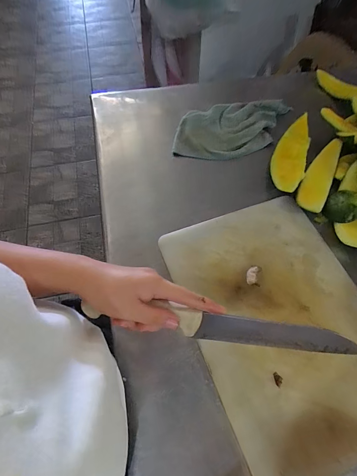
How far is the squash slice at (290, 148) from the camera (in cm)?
49.7
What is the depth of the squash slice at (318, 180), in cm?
49.3
